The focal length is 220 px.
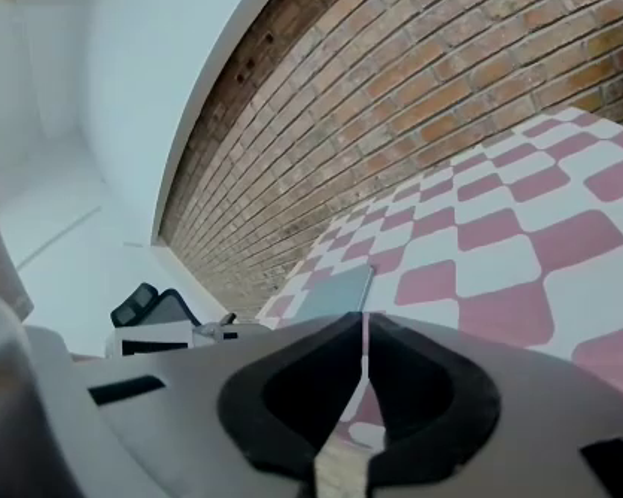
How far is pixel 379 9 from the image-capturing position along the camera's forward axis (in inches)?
13.20

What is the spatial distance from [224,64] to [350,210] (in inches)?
26.75

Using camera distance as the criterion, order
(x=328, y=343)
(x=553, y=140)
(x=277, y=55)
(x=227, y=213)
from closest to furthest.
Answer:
(x=328, y=343)
(x=553, y=140)
(x=277, y=55)
(x=227, y=213)

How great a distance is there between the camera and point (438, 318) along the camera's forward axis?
212 mm

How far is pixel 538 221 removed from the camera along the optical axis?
0.176m

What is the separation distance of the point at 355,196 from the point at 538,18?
72.5 centimetres

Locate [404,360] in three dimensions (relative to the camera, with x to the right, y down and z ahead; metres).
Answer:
(0.031, 0.041, 0.075)

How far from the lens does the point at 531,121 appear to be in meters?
0.305

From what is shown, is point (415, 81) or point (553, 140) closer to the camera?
point (553, 140)

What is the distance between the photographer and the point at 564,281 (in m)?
0.121

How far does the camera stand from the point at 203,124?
36.44 inches

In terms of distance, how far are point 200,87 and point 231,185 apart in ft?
1.619

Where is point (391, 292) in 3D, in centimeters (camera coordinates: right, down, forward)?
(10.7, 6.3, 29.9)

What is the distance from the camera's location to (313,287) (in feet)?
1.609

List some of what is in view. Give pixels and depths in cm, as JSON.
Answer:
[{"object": "notebook", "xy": [337, 292], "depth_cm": 38.3}]

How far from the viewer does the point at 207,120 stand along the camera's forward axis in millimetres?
893

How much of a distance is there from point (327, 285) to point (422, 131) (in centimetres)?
45.6

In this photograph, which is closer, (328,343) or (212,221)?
(328,343)
